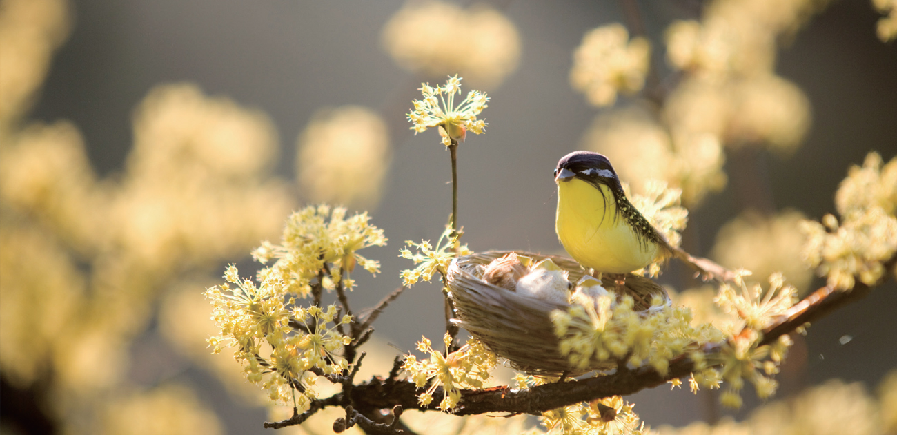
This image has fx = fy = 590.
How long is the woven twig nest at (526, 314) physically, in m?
0.06 meters
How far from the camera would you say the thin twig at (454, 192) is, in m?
0.17 meters
